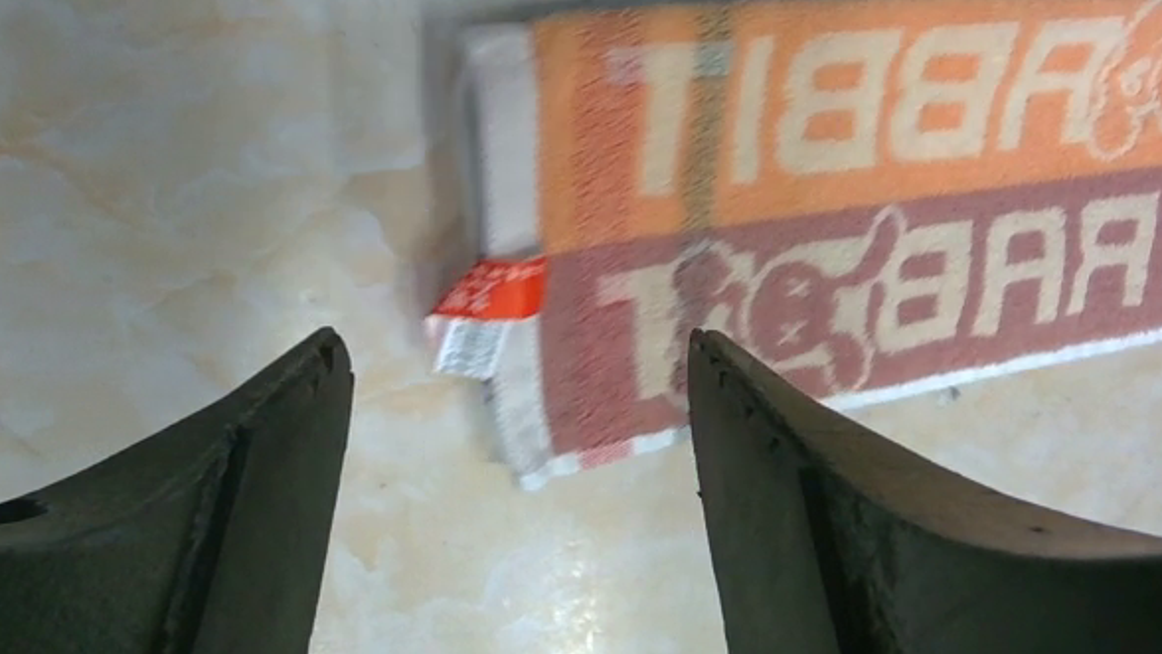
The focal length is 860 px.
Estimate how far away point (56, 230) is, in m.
0.192
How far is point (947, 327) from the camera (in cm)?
28.1
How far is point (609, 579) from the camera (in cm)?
27.6
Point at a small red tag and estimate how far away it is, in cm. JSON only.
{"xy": [500, 287], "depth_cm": 22.0}
